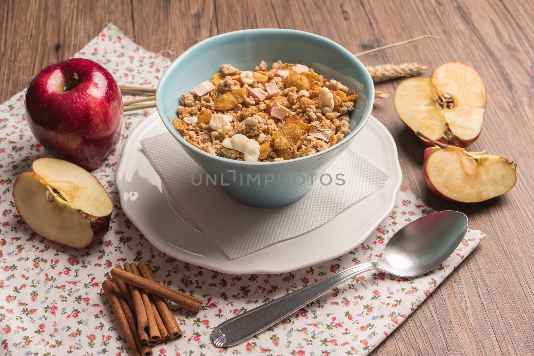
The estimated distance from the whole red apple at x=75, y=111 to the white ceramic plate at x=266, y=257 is eighteen centimetres.
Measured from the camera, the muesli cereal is forty-six centimetres away.
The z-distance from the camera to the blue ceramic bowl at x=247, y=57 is forty-nine centimetres.
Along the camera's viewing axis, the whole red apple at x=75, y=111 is forty-nine centimetres out.
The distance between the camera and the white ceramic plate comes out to forty-four centimetres.
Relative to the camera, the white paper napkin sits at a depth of forty-six centimetres.
